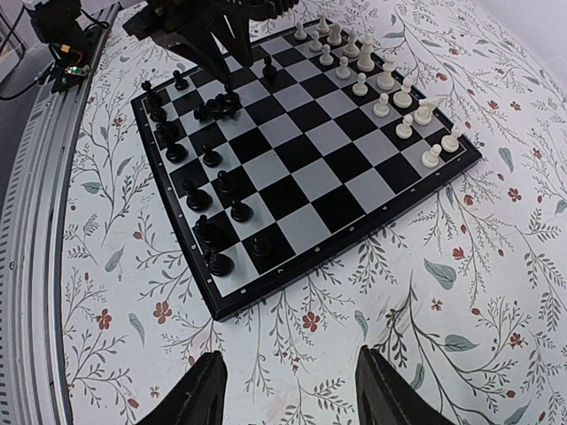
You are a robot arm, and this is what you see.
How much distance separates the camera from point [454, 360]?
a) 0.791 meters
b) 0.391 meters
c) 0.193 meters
c
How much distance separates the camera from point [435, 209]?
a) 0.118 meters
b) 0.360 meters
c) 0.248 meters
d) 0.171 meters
c
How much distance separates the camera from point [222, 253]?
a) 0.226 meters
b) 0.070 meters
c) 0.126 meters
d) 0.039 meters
a
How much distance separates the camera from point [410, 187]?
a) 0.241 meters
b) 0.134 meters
a
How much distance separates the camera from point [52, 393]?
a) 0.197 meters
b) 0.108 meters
a
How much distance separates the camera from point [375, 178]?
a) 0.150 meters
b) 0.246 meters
b
